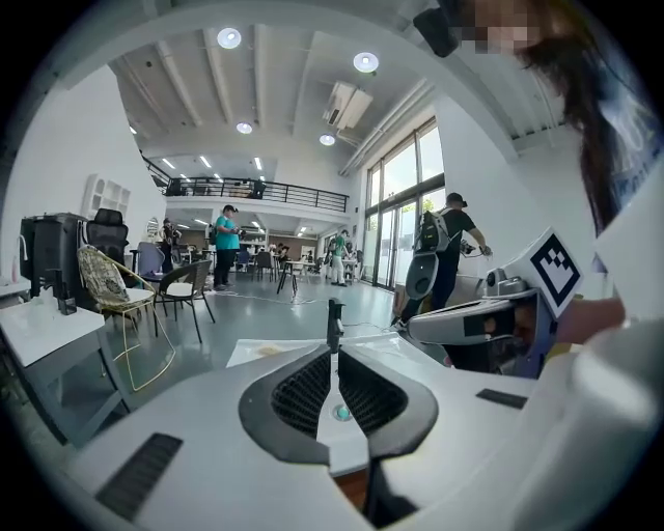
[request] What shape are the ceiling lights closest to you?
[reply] The closest ceiling lights are round.
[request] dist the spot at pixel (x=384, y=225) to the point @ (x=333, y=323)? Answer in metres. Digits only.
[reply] 4.67
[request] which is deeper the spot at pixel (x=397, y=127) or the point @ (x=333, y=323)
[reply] spot at pixel (x=397, y=127)
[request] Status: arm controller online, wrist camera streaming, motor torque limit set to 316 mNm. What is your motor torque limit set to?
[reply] My motor torque limit is set to 316 mNm.
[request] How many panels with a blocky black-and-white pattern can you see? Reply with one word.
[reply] One
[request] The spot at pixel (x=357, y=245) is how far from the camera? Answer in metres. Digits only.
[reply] 5.51
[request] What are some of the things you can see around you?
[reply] People, chairs, tables, windows, a balcony railing
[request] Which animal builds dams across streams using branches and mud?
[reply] Beavers build dams across streams using branches and mud.
